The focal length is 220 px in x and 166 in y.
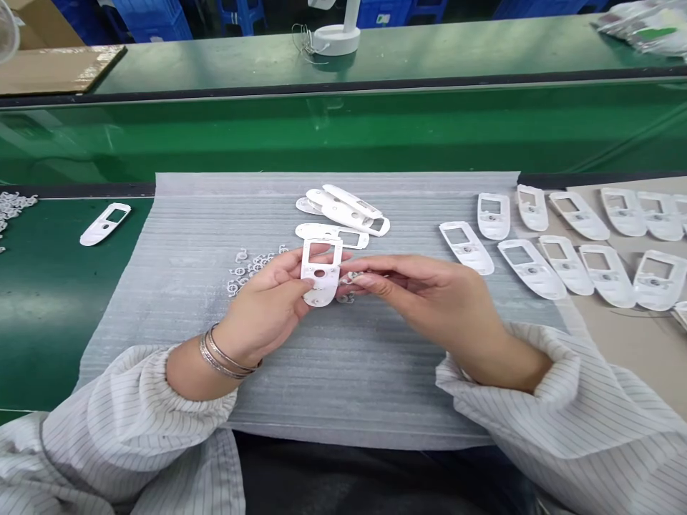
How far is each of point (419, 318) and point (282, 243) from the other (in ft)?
0.622

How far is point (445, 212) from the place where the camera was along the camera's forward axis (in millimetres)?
350

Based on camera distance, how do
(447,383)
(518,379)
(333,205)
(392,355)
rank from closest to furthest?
(518,379) → (447,383) → (392,355) → (333,205)

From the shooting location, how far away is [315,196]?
0.963 ft

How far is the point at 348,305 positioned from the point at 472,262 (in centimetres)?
16.5

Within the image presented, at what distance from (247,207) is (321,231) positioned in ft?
0.393

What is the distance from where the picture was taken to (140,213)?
0.865 ft

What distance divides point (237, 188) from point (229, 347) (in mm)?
282

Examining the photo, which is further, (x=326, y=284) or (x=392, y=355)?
(x=392, y=355)

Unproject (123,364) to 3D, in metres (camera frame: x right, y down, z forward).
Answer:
(-0.175, 0.116, 0.143)

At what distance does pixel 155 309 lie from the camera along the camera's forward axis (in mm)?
224

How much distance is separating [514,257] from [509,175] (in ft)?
0.537

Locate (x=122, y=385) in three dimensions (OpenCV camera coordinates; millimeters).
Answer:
(-157, 124, 128)

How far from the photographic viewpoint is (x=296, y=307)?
8.29 inches

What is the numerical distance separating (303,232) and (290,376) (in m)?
0.216

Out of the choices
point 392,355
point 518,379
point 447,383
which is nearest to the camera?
point 518,379

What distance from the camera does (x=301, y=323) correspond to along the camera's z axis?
24.9 centimetres

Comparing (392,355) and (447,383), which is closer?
(447,383)

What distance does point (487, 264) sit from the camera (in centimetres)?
31.5

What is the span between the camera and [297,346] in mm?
236

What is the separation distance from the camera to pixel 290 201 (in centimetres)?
31.4

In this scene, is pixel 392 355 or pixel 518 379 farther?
pixel 392 355

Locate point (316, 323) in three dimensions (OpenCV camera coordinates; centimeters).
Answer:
(-3.3, 9.8, 25.2)
